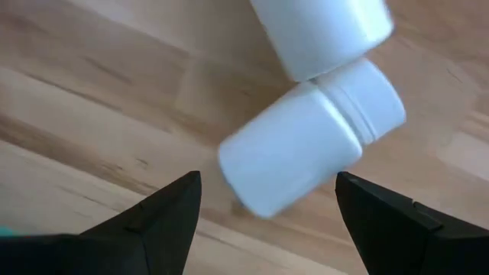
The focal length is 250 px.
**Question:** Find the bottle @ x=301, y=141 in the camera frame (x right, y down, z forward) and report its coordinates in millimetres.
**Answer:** (20, 1, 93)

